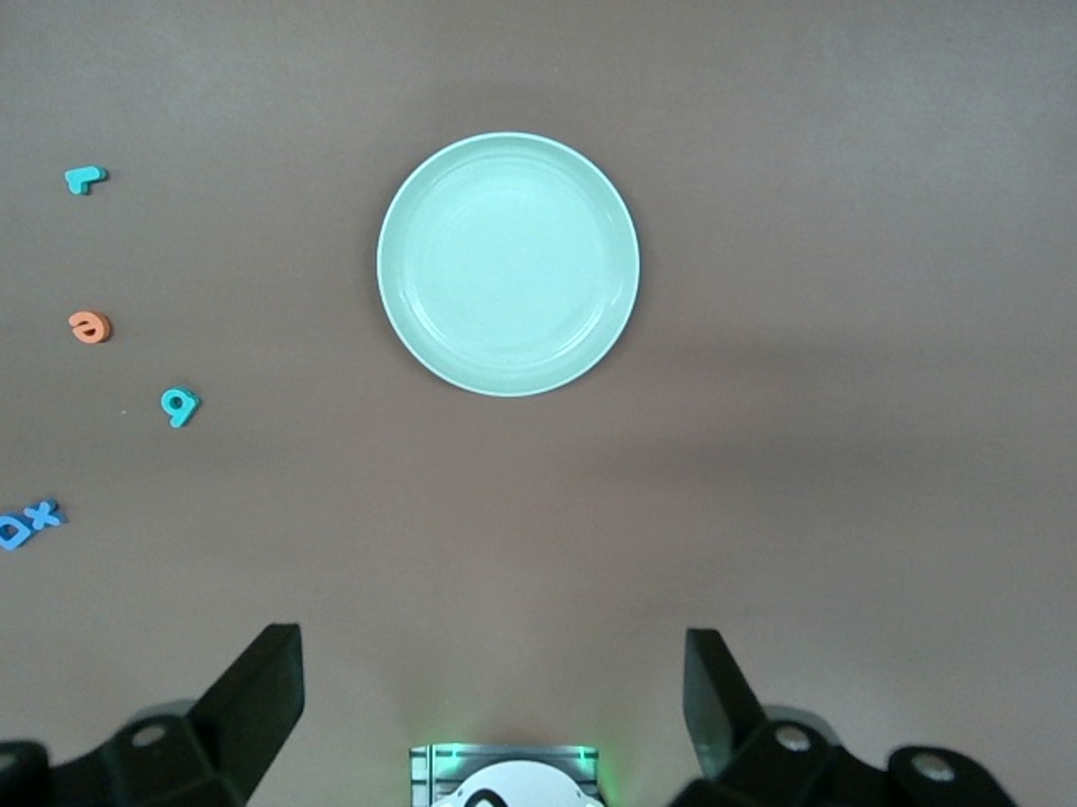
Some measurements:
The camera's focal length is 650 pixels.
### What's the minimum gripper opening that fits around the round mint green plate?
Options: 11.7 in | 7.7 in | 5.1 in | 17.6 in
7.7 in

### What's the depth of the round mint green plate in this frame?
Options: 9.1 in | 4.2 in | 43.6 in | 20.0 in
20.0 in

